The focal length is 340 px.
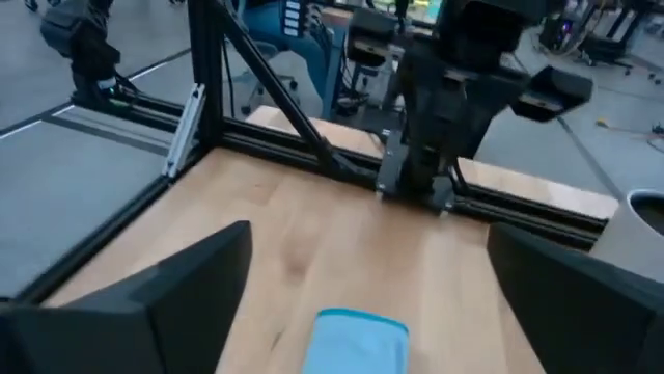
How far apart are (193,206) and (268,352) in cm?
23.4

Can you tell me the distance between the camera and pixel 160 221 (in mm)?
431

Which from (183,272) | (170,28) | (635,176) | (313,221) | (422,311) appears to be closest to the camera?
(183,272)

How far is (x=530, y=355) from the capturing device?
0.37 meters

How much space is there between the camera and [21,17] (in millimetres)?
3330

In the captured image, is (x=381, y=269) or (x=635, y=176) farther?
(x=635, y=176)

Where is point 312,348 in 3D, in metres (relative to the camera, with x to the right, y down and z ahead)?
(-0.020, 0.158, 0.329)

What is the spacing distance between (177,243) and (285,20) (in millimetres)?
1952

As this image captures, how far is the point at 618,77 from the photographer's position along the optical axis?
15.277ft

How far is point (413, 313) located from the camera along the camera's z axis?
0.39 metres

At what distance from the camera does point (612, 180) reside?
2.53 meters

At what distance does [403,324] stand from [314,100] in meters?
2.34

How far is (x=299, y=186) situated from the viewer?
21.31 inches

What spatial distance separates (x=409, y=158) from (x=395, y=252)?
0.15 meters

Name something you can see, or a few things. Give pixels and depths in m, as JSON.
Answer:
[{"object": "folded pale blue microfiber towel", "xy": [357, 341], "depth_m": 0.337}]

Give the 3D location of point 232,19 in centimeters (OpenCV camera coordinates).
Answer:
(-14.0, -23.5, 46.2)

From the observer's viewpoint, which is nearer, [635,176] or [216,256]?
[216,256]

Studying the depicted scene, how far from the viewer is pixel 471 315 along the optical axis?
1.313 ft
